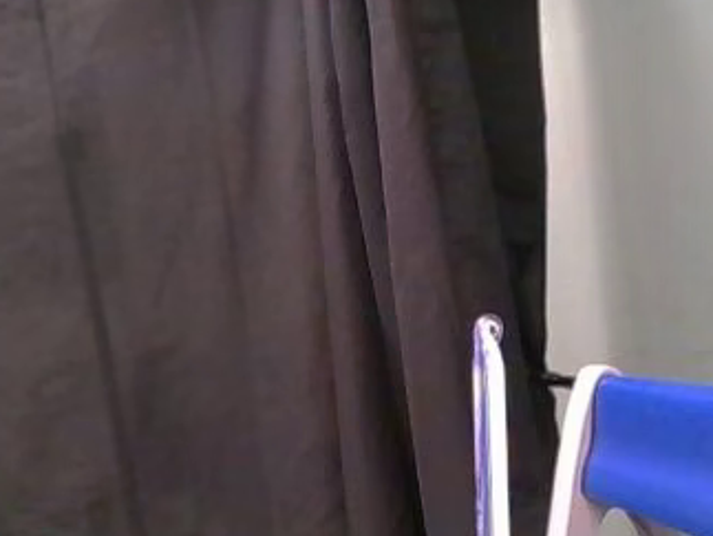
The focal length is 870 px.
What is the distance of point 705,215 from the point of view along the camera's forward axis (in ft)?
3.25

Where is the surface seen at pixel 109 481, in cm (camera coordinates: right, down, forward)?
(-31.7, 27.7, 114.6)

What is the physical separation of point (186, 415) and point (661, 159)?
691mm

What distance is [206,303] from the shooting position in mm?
1158

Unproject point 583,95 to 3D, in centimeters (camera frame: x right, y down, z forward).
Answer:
(32.8, -24.8, 123.7)

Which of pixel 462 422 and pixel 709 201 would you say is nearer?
pixel 462 422

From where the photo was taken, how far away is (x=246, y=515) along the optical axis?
1.15 metres

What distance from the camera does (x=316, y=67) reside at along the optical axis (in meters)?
1.06

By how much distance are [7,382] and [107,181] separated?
28.6cm

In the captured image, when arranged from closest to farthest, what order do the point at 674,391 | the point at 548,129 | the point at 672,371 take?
the point at 674,391, the point at 672,371, the point at 548,129

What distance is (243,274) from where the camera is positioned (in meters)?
1.16

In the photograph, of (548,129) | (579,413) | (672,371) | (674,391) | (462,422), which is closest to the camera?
(674,391)

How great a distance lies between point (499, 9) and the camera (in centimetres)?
119.5

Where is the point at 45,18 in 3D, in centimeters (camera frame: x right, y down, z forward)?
(-39.9, -32.1, 116.9)

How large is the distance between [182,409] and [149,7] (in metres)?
0.53

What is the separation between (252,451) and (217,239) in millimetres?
281

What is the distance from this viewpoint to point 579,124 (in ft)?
4.14

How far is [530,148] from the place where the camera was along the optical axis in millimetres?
1189

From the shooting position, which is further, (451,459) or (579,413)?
(451,459)

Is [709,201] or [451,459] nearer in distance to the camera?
[451,459]

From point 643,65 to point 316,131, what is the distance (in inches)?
16.57

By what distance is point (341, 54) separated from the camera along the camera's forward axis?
3.242 feet

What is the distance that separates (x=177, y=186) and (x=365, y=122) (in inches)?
12.54
